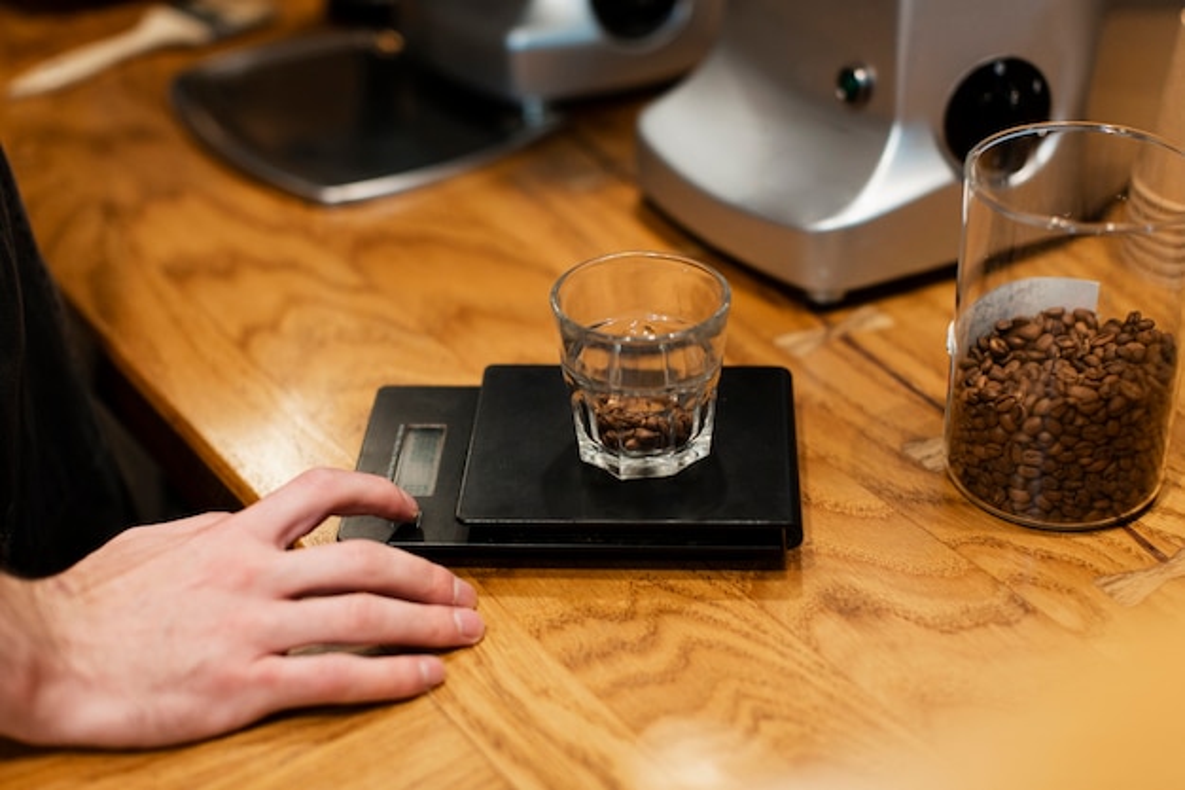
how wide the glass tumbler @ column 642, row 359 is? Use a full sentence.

To fit around the glass tumbler @ column 642, row 359, the fingers should spread 6.7 cm.

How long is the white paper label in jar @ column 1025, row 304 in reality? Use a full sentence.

The physical length of the white paper label in jar @ column 1025, row 304 comes to roughly 6.7 cm.

